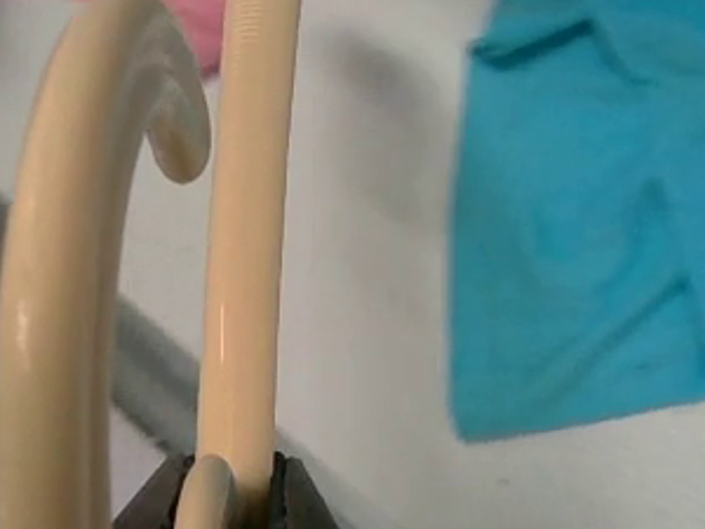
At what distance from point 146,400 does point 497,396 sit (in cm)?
16.2

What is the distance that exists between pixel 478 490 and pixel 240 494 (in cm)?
23.5

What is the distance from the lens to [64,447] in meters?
0.06

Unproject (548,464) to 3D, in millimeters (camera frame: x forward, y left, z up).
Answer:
(331, -70, -72)

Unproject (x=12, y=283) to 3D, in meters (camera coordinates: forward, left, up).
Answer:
(0.056, 0.021, -0.001)

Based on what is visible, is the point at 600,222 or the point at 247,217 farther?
the point at 600,222

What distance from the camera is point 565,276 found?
1.089 ft

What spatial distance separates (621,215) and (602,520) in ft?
0.35

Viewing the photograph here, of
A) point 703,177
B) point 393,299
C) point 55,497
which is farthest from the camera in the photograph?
point 393,299

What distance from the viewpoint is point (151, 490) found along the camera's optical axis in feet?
0.39

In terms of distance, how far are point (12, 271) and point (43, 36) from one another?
43.5 centimetres

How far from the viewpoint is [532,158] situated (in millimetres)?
343

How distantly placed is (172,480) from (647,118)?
24.8 cm

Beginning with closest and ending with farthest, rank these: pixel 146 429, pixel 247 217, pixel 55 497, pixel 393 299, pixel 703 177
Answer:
1. pixel 55 497
2. pixel 247 217
3. pixel 703 177
4. pixel 393 299
5. pixel 146 429

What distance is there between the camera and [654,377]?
317mm

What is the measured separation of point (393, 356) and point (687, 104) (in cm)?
13.5

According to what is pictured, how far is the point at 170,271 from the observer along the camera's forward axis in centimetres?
41.0

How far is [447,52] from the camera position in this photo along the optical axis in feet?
1.20

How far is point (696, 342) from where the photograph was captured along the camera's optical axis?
1.024ft

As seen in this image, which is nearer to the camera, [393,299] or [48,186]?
[48,186]

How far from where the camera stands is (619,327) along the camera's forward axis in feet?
1.06

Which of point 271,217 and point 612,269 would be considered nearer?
point 271,217

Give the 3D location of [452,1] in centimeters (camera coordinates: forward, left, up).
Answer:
(36.6, -3.7, 9.9)
